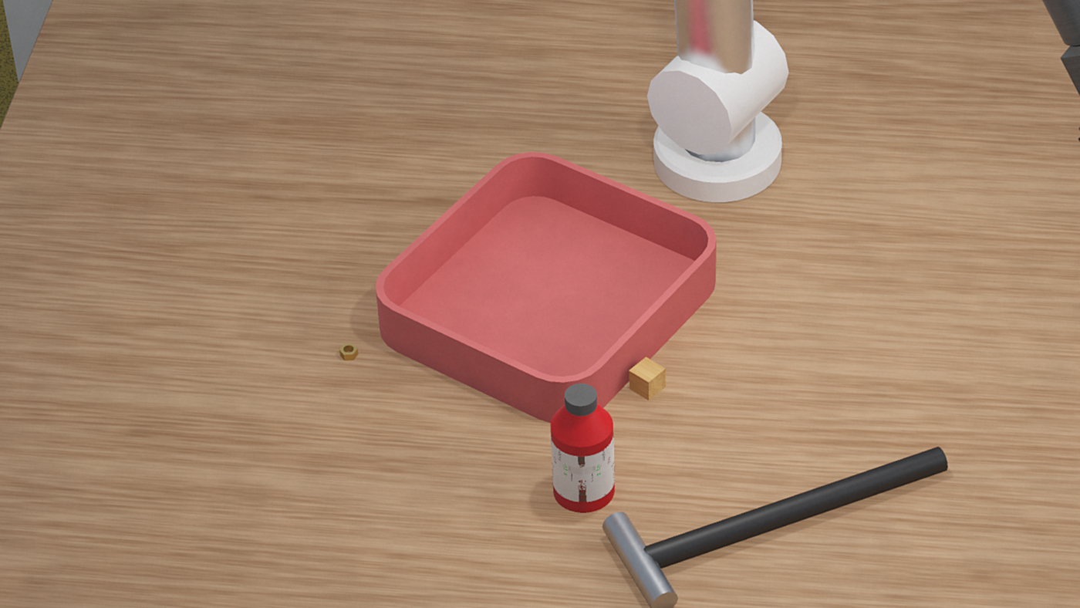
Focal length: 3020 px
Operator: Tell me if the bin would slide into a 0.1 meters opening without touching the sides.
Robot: No
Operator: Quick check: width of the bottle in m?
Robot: About 0.06 meters
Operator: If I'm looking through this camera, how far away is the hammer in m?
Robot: About 2.80 meters
